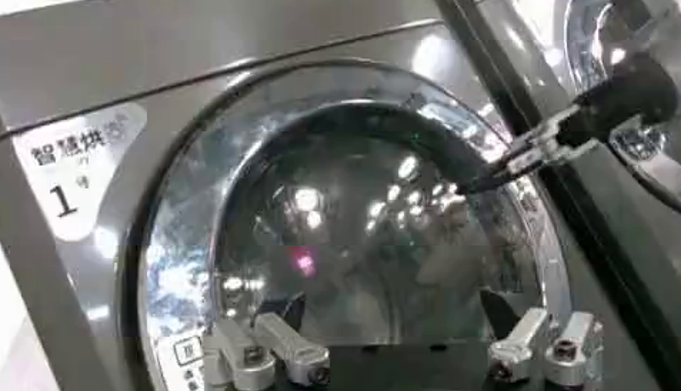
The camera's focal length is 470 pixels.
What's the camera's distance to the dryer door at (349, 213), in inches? About 23.5 in
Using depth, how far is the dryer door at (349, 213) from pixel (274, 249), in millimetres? About 103 mm
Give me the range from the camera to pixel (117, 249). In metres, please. About 0.494 m
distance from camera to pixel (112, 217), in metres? About 0.502 m
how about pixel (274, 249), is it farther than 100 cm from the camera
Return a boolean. False
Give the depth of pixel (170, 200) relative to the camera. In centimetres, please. About 50.3 cm
